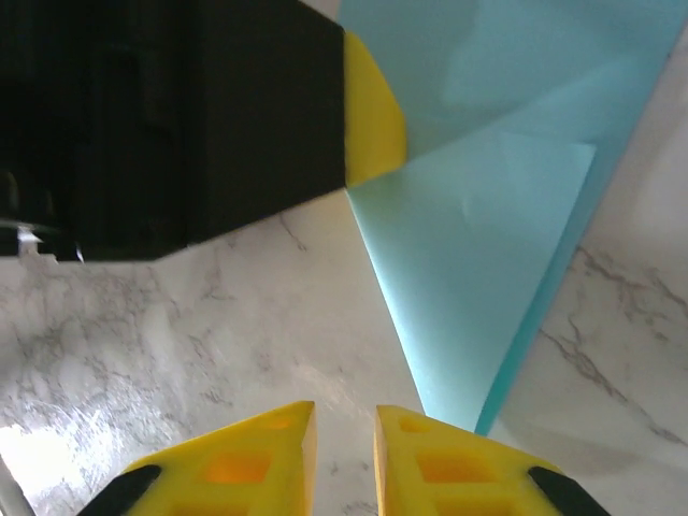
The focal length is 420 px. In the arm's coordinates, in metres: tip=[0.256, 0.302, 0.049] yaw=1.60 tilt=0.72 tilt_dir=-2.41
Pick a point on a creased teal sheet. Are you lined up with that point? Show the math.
Creased teal sheet: at (524, 94)
Spot straight below the gripper: (409, 394)
Offset right in the image ≈ 0.035 m
Offset up in the image ≈ 0.083 m
Image right, in the arm's axes = (cos(yaw), sin(yaw)) = (cos(1.60), sin(1.60)) = (-0.029, 1.000)
Image up, in the arm's axes = (-sin(yaw), cos(yaw)) = (-1.000, -0.029)
Move = offset right × image right + offset up × image up = 0.035 × (-0.029, 1.000) + 0.083 × (-1.000, -0.029) = (-0.084, 0.033) m
Target = tip + move = (0.256, 0.302) + (-0.084, 0.033) = (0.172, 0.335) m
Length of the move = √((-0.084)² + 0.033²) = 0.090 m
Lined up (within 0.02 m)? 0.090 ≥ 0.02, so no
